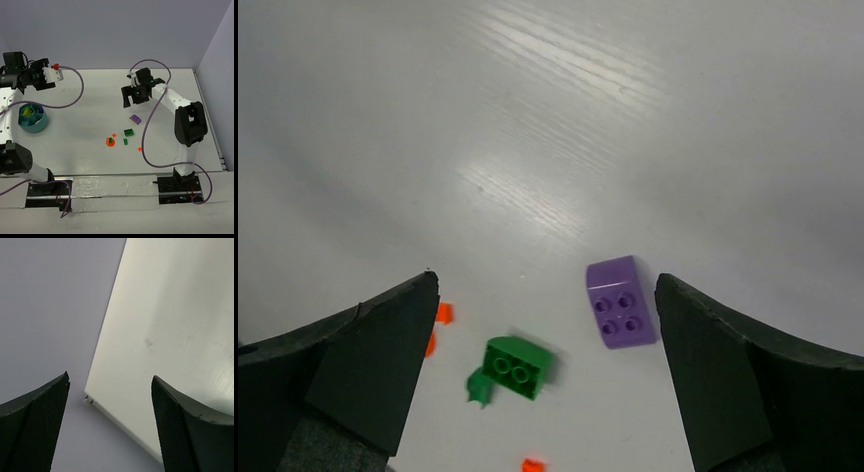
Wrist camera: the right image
Input: find the forward offset of the purple brick at (620, 302) from the fingertips along the tool axis
In m, please. No need to be exact. Just the number.
Output: 0.05
Input: Measure the sideways offset of the purple brick at (620, 302) from the jaws. In m, please. No need to be exact.
Output: 0.04 right
Input: how much distance between gripper fingers and the dark green brick at (519, 367)
In m, please. No need to be exact. Just the number.
Output: 0.16
